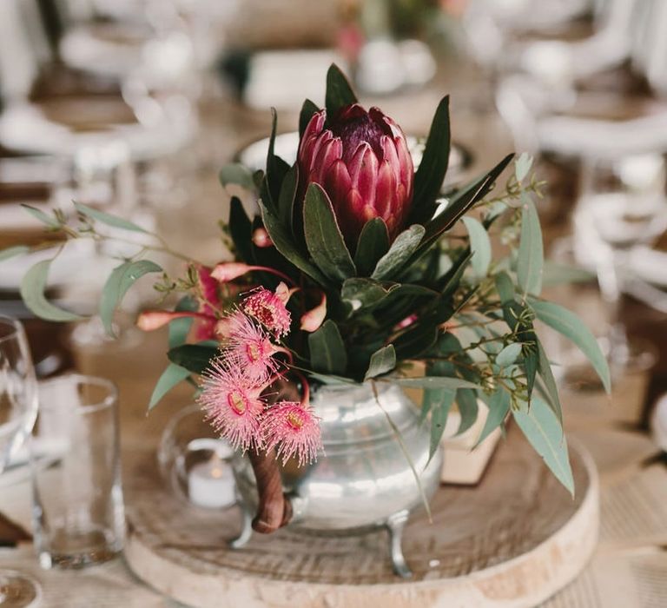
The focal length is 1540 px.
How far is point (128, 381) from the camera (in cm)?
147.2
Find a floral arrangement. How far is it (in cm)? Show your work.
Pixel: (356, 287)
Endpoints: (0, 253), (591, 335)
Apparent span = √((591 − 0)² + (335 − 253)²) = 597 px
Real span ≈ 40.3 cm
Depth = focal length × real span ÷ apparent span = 1540 × 40.3 ÷ 597 = 104.0 cm
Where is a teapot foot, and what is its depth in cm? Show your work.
Pixel: (396, 543)
Endpoints: (396, 512), (400, 576)
Apparent span = √((400 − 396)² + (576 − 512)²) = 64 px
Real span ≈ 4.6 cm
Depth = focal length × real span ÷ apparent span = 1540 × 4.6 ÷ 64 = 110.7 cm
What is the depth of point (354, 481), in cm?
109.2
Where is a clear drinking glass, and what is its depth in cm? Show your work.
Pixel: (77, 473)
Endpoints: (75, 374), (77, 567)
Apparent span = √((77 − 75)² + (567 − 374)²) = 193 px
Real span ≈ 15.0 cm
Depth = focal length × real span ÷ apparent span = 1540 × 15.0 ÷ 193 = 119.7 cm
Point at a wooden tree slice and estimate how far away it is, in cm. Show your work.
Pixel: (354, 571)
Endpoints: (128, 561), (597, 526)
Apparent span = √((597 − 128)² + (561 − 526)²) = 470 px
Real span ≈ 34.6 cm
Depth = focal length × real span ÷ apparent span = 1540 × 34.6 ÷ 470 = 113.4 cm
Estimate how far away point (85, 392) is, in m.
1.21
